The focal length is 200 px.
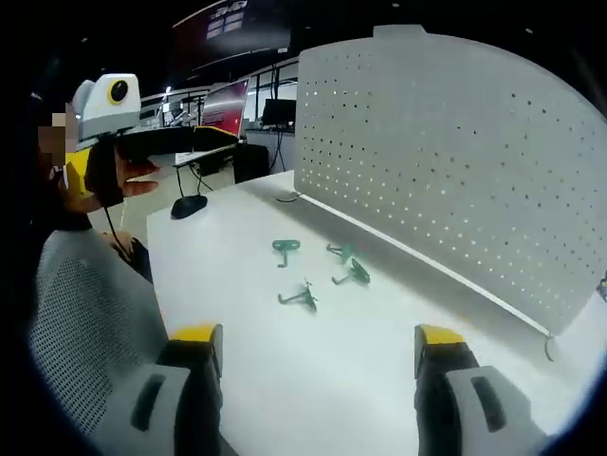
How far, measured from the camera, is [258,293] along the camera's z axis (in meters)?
0.246

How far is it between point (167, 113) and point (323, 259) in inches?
243.35

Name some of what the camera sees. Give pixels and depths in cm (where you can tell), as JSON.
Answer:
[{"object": "white table", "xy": [285, 380], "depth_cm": 15.4}, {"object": "upright white perforated mounting plate", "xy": [455, 161], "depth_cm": 22.0}, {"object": "cable", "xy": [188, 205]}]

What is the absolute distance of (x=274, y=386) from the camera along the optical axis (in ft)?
0.482

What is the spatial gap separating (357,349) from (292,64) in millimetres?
5195

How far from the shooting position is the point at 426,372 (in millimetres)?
62

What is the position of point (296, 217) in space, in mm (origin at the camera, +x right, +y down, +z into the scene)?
(-40, -34, 419)

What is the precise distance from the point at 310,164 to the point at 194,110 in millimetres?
4908

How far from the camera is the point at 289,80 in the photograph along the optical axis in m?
3.660

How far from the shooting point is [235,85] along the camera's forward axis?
0.558m

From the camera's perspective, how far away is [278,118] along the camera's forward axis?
8.237 ft

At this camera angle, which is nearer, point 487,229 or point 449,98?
point 449,98

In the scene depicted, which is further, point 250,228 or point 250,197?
point 250,197

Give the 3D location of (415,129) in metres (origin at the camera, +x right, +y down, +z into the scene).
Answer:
(0.151, -0.156, 0.245)

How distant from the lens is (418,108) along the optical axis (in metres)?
0.225

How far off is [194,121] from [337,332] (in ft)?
15.747

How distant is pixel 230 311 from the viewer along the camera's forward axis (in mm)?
218

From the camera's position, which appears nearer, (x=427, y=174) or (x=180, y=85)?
(x=427, y=174)
